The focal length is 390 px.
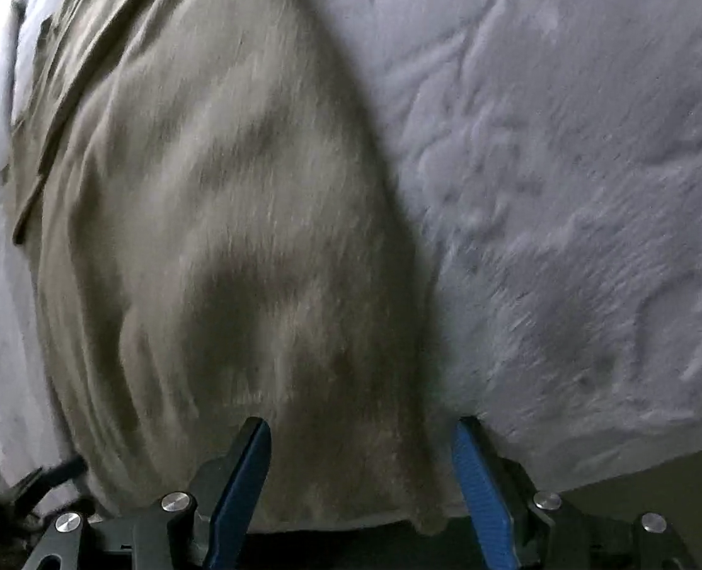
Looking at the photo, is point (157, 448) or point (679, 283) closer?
point (679, 283)

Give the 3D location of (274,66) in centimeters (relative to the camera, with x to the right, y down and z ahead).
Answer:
(-2.6, -7.5, 11.5)

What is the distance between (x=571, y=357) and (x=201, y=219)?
0.431 ft

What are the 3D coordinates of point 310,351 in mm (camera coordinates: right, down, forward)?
(-12, 21, 119)

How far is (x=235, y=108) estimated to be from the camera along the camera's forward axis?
12.4 cm

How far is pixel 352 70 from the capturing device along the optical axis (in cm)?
11.0

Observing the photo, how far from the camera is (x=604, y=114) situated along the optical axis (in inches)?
3.01

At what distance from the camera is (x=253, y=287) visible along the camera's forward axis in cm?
12.8

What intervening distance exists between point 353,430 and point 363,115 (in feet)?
0.33

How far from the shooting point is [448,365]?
0.367 feet

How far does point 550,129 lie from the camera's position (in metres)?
0.09

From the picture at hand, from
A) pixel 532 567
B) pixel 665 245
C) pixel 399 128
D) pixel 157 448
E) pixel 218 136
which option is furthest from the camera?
pixel 157 448

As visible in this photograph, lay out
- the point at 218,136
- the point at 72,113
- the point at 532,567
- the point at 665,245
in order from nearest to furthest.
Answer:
the point at 532,567, the point at 665,245, the point at 218,136, the point at 72,113

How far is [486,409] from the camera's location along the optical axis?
10.7cm

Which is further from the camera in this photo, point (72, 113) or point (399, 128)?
point (72, 113)

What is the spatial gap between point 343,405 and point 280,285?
0.143ft

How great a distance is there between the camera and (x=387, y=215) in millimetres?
109

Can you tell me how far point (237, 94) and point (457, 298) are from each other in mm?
103

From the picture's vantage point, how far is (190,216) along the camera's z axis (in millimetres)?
141

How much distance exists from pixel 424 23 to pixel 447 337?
9.5 cm

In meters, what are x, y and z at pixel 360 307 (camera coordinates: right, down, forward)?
(0.003, 0.007, 0.112)

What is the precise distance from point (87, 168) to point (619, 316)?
274 mm

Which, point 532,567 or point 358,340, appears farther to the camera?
point 358,340
